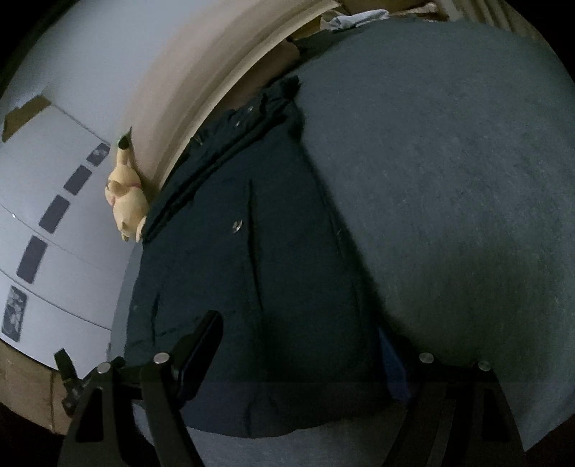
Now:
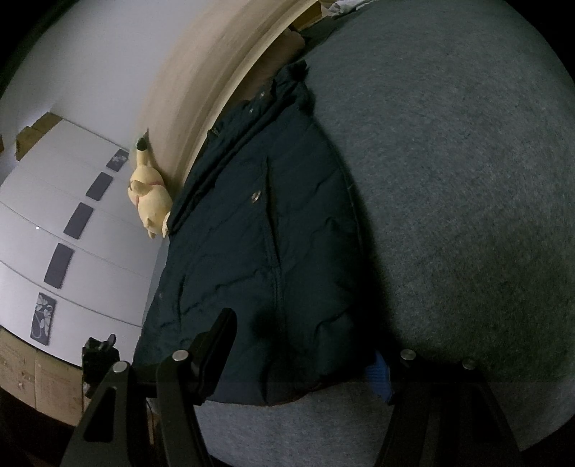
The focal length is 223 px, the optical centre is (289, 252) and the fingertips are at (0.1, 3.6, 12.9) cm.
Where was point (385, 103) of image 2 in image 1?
[380, 142]
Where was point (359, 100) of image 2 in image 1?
[353, 134]
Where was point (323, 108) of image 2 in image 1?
[313, 134]
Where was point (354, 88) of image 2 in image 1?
[349, 118]
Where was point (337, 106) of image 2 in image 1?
[329, 136]
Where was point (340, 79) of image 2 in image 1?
[335, 104]
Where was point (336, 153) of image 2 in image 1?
[323, 192]
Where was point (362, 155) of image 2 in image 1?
[350, 200]
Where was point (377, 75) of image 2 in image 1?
[375, 107]
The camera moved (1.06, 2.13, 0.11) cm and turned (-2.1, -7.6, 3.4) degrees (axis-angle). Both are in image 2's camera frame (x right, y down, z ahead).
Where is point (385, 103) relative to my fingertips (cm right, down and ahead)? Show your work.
Same point in image 1: (380, 142)
Lens distortion: too large to triangulate
Depth ≈ 13.5 cm
Right of the camera ≈ 7.6 cm
Down from the camera ≈ -11.9 cm
Offset = (right, down, depth) − fingertips = (7.6, -11.9, 13.5) − (0.1, 3.6, 12.9) = (7.5, -15.5, 0.6) cm
Would the fingertips close on that exact spot? no
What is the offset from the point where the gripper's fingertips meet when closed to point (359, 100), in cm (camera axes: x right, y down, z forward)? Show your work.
Same point in image 1: (353, 134)
Lens distortion: too large to triangulate
Depth ≈ 16.1 cm
Right of the camera ≈ 6.4 cm
Down from the camera ≈ -13.9 cm
Offset = (right, down, depth) − fingertips = (6.4, -13.9, 16.1) − (0.1, 3.6, 12.9) = (6.3, -17.5, 3.2) cm
Would the fingertips close on that exact spot? no
